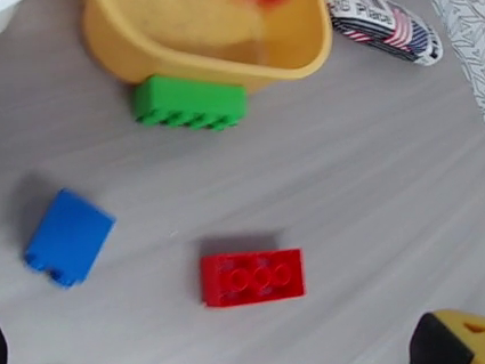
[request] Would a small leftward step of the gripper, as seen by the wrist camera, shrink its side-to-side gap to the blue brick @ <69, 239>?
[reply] Yes.
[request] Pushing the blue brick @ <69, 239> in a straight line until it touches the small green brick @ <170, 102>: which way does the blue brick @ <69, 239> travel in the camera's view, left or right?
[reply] Right.
